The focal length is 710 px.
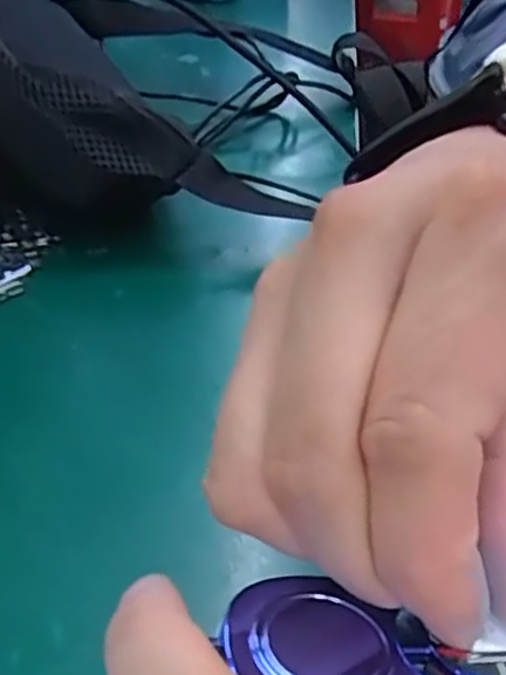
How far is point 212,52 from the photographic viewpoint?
0.58 m

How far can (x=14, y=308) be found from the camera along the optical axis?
384mm

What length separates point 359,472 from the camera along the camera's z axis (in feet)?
0.37

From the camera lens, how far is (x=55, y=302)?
1.276 feet

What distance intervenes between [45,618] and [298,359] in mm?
181

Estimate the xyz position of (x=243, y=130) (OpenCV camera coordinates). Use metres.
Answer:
(-0.004, -0.132, 0.523)

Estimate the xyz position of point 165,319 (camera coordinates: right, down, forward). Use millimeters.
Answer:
(-43, -5, 375)

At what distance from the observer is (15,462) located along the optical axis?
309 millimetres

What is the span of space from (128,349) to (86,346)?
0.02 meters

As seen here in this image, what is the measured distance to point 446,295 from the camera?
0.11 metres

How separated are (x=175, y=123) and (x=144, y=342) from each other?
0.12 m

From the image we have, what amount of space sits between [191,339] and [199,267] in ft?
0.19

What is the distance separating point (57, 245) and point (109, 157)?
6.1cm

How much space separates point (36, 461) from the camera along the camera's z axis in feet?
1.01

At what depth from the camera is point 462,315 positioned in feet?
0.36

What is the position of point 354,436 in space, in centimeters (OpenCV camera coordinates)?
(1.7, 1.7, 11.3)

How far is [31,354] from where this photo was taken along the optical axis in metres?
0.36
